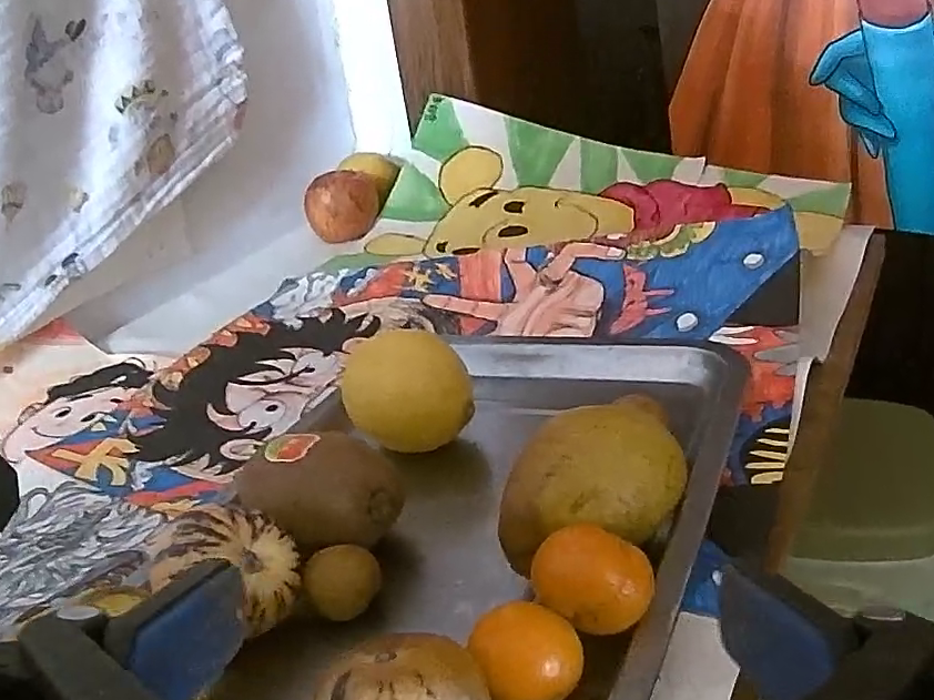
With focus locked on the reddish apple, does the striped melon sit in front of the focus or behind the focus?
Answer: In front of the focus
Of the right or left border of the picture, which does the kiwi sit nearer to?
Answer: Left
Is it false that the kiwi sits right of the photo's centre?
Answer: Yes
